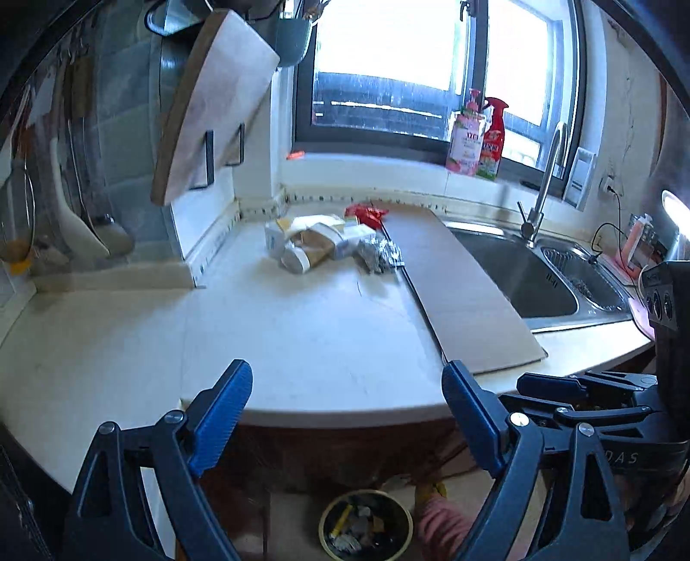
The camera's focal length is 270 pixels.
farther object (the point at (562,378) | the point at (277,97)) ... the point at (277,97)
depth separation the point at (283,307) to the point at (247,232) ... 16.6 cm
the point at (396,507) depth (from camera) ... 53.1 cm
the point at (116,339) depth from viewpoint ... 25.6 cm
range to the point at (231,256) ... 42.5 cm
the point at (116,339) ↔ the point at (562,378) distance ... 48.2 cm
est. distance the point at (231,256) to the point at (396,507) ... 72.8 cm
